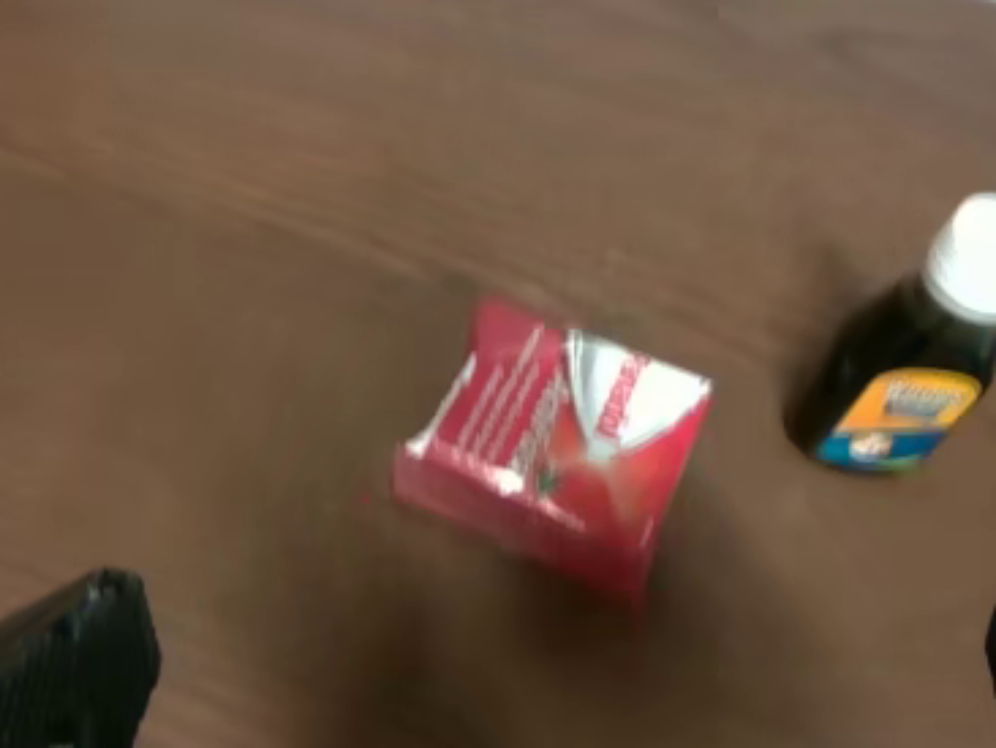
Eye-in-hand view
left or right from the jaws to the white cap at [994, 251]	Right.
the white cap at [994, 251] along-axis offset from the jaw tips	15.1 centimetres.
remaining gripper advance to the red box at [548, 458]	15.0 centimetres.
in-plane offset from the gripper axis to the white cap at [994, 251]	Right: 12.2 centimetres; down: 2.2 centimetres.
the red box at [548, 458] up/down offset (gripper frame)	Down: 9.0 centimetres.
